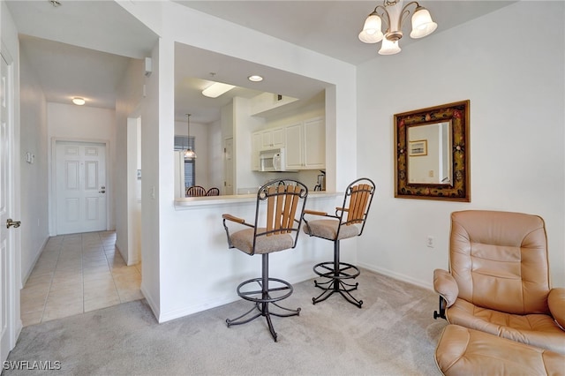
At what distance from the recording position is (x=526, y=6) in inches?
94.7

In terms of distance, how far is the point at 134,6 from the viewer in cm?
205

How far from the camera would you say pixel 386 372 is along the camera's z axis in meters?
1.80

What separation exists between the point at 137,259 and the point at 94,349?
208 cm

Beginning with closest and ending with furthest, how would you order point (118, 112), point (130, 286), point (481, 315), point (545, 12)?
point (481, 315), point (545, 12), point (130, 286), point (118, 112)

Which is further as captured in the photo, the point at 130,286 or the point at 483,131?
the point at 130,286

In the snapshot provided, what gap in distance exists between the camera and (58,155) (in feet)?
19.7

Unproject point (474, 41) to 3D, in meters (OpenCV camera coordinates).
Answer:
(1.82, -1.38, 2.72)

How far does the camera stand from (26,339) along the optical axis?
2131 mm

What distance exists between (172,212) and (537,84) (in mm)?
3216

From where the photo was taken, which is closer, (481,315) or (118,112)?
(481,315)

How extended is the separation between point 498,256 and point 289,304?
5.70ft

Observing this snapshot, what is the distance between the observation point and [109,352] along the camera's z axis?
200 centimetres

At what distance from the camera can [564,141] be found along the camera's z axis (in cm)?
225

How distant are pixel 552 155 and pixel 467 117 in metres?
0.73

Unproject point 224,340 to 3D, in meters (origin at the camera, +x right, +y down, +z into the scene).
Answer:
(-0.43, 1.14, 2.15)

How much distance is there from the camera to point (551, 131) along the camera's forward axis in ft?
7.56

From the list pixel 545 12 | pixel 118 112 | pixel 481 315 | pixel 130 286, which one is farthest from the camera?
pixel 118 112

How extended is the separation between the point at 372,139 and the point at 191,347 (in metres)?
2.96

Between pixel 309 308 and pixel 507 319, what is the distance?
1463mm

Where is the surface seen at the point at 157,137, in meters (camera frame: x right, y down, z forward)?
(-1.05, -0.43, 2.41)

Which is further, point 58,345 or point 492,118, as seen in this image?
point 492,118

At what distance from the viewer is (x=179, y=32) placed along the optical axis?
8.03ft
